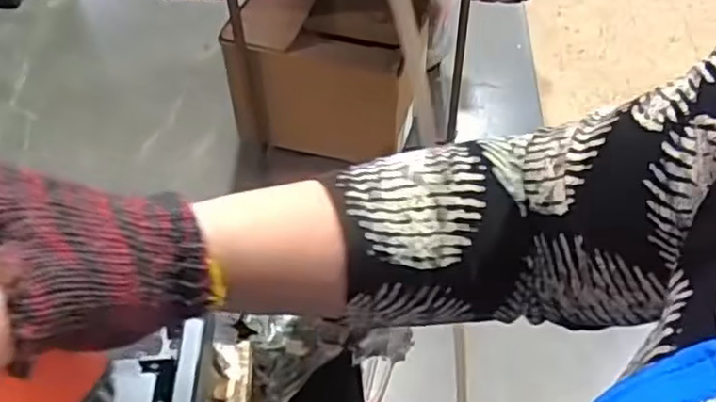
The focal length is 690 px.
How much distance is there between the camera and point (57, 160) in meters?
2.158

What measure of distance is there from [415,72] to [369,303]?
1.444 metres

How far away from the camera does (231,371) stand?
0.499 meters

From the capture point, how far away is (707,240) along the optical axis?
0.812 feet

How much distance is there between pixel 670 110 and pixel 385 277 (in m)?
0.157

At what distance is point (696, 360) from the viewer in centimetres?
23.5

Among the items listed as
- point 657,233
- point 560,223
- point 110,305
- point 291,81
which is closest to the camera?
point 110,305

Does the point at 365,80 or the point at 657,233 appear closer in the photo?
the point at 657,233

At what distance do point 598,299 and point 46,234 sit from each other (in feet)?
0.832

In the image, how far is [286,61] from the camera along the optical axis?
1569 mm

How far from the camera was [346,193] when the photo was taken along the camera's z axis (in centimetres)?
34.6

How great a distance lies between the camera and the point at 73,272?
0.258 m

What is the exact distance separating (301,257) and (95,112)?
75.21 inches

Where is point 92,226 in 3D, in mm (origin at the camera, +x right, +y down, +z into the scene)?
(-97, 8, 277)

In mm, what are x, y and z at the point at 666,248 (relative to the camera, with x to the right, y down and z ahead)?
(139, 21, 297)

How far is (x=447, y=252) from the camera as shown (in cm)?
35.2

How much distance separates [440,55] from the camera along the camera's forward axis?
193.9 cm

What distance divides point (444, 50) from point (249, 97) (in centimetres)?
62.5

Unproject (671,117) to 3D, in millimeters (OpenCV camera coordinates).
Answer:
(139, -37, 288)

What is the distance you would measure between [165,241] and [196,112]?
1.856 meters

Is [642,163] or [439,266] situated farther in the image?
[439,266]

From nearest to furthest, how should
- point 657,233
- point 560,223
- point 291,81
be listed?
point 657,233 → point 560,223 → point 291,81
